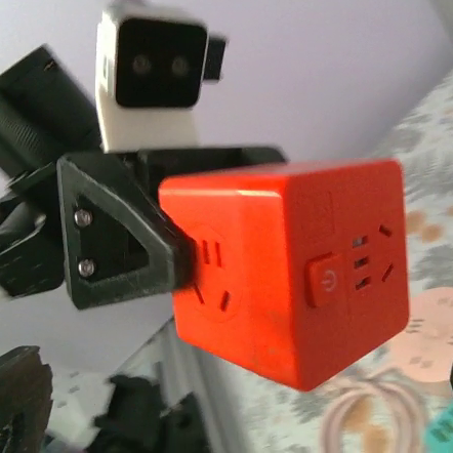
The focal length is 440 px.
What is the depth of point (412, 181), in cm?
62.8
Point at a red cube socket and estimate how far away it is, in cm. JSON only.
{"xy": [290, 304], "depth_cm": 10.8}
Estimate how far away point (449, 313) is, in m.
0.41
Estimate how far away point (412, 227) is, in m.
0.57
